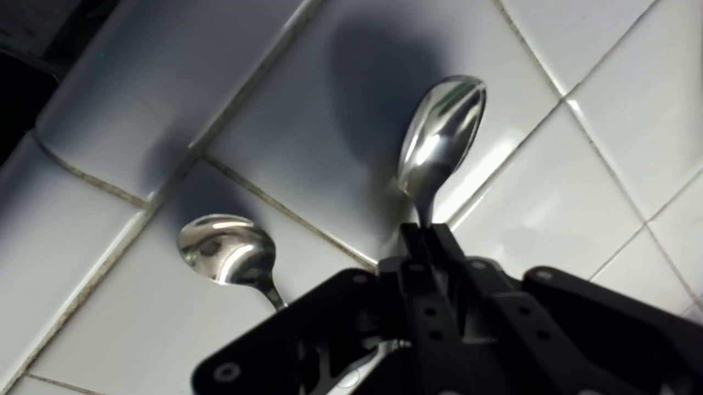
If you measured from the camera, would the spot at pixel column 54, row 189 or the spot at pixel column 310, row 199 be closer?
the spot at pixel column 54, row 189
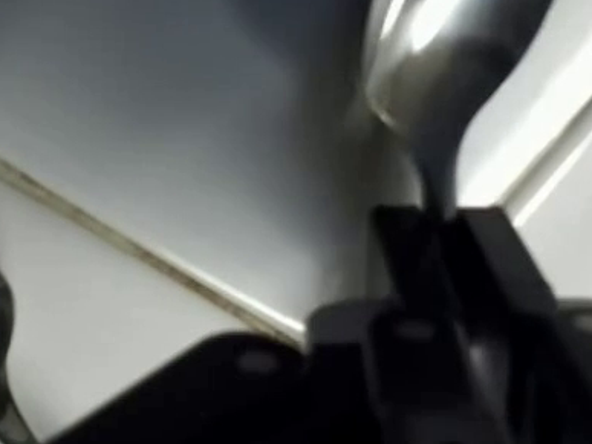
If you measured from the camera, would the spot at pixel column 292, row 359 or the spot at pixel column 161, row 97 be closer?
the spot at pixel column 292, row 359
